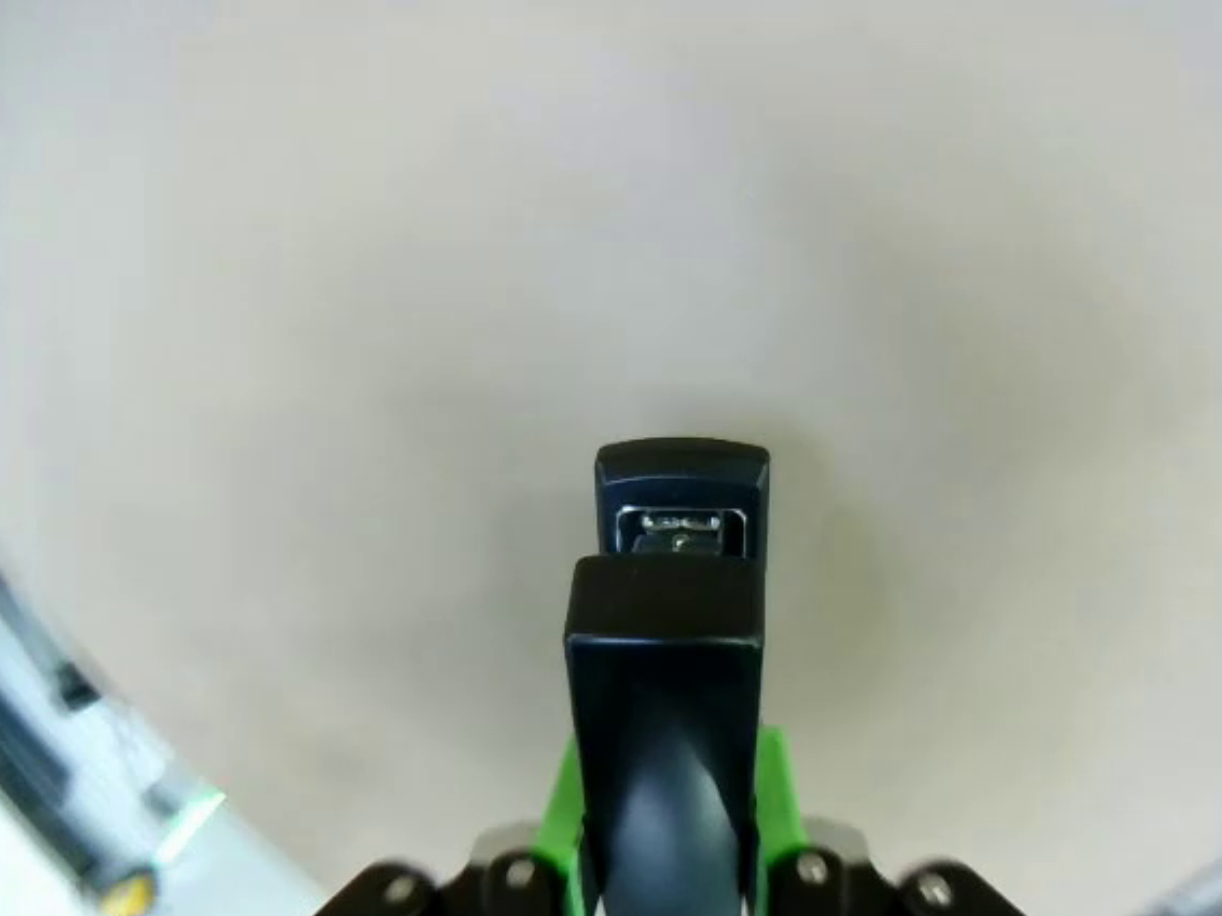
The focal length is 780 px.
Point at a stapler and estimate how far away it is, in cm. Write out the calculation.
Position in the image: (667, 710)
Edge pixels: (572, 703), (760, 708)
Apparent size = sqrt((760 - 572)**2 + (708 - 703)**2) = 188 px
True size ~ 2.6 cm
Depth = focal length * true size / apparent size = 780 * 2.6 / 188 = 10.8 cm
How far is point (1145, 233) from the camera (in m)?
0.148
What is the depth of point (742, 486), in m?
0.126
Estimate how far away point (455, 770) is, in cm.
25.6
